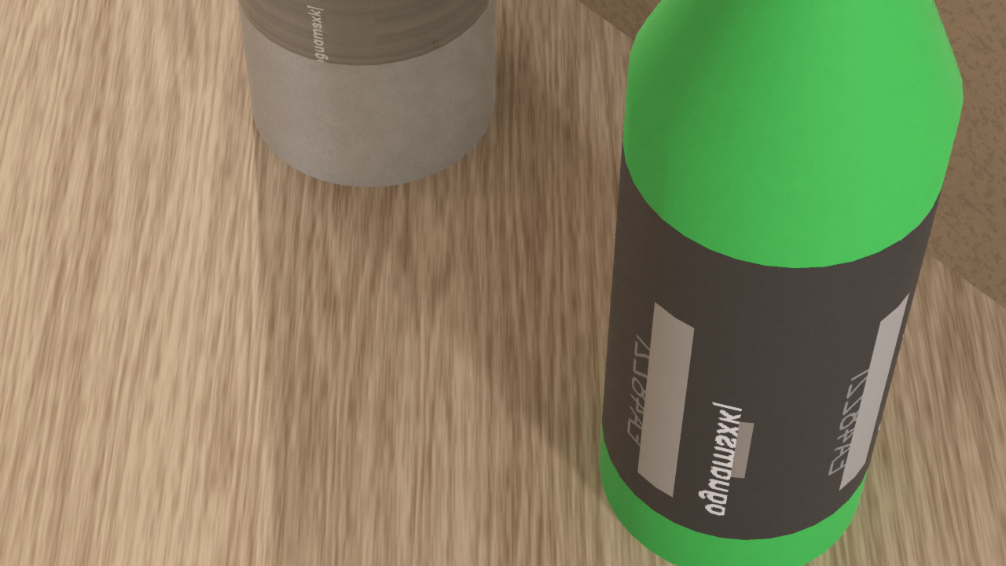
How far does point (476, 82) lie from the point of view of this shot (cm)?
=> 45.7
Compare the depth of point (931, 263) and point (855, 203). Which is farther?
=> point (931, 263)
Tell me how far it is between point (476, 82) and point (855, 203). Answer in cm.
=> 16.3
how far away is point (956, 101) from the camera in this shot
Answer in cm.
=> 31.8
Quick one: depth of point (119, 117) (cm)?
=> 47.8
